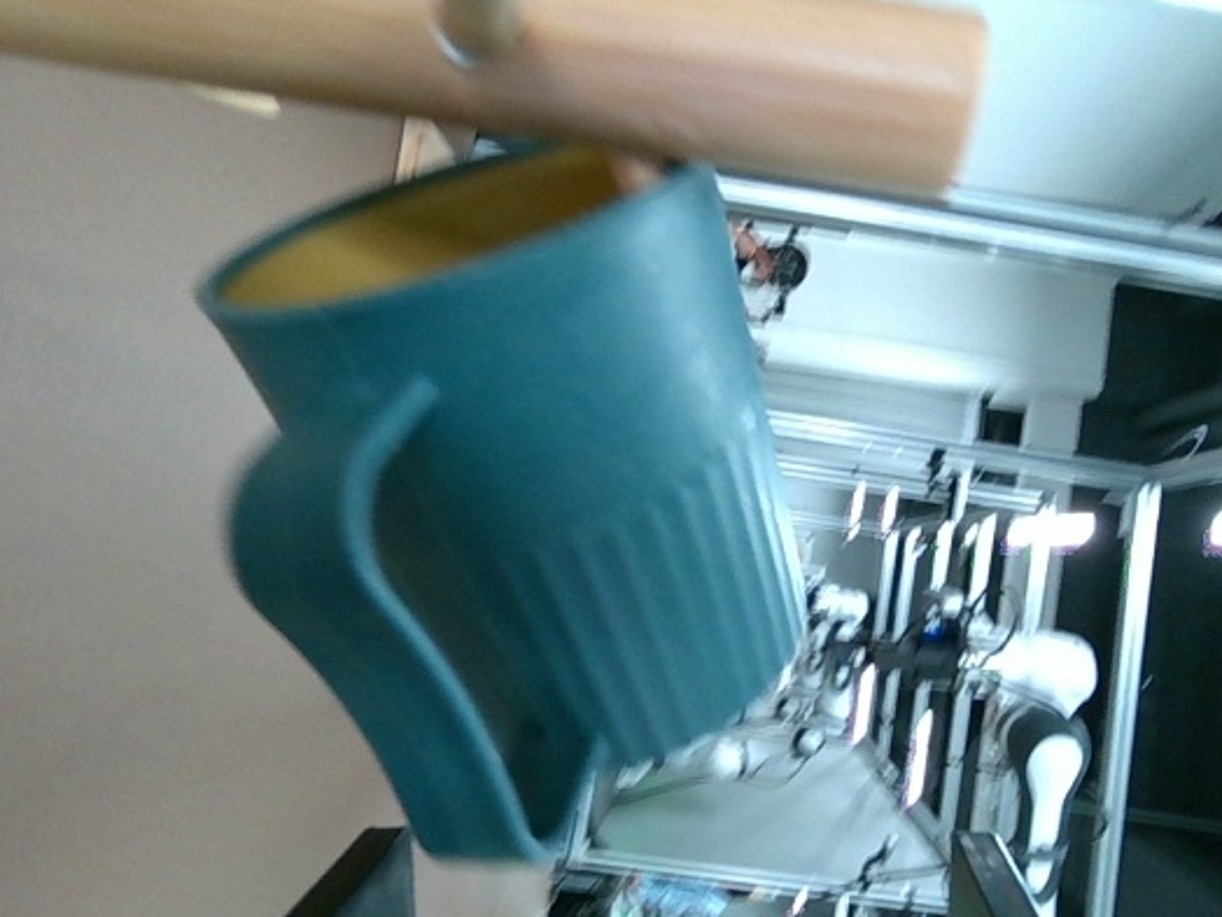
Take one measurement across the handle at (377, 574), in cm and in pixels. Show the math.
Real size ≈ 6.5 cm
Endpoints: (308, 419), (504, 857)
Size in the image = √((504 − 308)² + (857 − 419)²) = 480 px
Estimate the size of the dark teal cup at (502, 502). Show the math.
Real size ≈ 10.0 cm
Endpoints: (433, 177), (570, 815)
Size in the image = √((570 − 433)² + (815 − 177)²) = 653 px
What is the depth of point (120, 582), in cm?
40.0
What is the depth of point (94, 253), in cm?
35.8
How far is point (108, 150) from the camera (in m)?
0.357
